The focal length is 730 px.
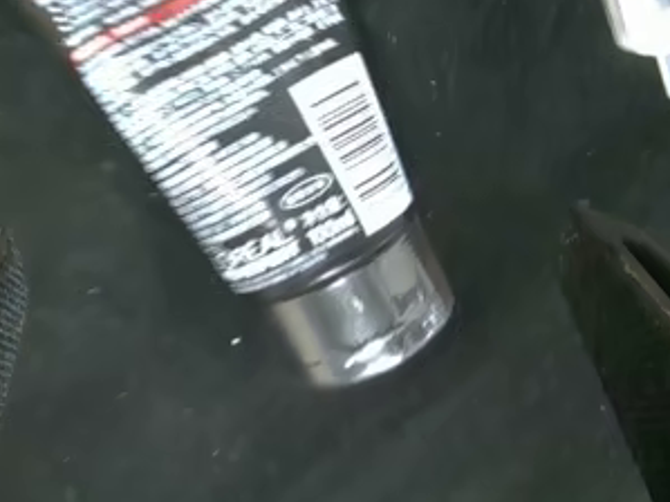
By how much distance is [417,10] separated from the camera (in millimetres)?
191

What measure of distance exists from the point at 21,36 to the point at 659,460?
5.94 inches

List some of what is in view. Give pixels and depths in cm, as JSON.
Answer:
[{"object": "black tube", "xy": [222, 113], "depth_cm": 15.5}]

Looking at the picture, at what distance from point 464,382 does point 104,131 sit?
142mm

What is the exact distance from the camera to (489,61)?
203 millimetres

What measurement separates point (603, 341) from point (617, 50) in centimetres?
12.8

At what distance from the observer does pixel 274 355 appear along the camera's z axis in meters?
0.217

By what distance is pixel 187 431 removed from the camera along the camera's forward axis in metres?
0.218

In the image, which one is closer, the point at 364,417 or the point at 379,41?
the point at 379,41

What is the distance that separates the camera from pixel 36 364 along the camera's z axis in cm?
19.3

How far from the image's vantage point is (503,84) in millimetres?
207

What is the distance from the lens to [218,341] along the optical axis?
209mm

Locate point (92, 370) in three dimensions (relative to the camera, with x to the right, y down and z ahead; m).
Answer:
(-0.069, 0.034, 0.199)

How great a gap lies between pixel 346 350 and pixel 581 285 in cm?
6.2

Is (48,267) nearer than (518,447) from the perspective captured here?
Yes

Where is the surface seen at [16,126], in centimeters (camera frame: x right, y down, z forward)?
(-7.7, -3.0, 16.8)

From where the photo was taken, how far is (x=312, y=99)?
15.7 centimetres

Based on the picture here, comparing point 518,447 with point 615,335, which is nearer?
point 615,335
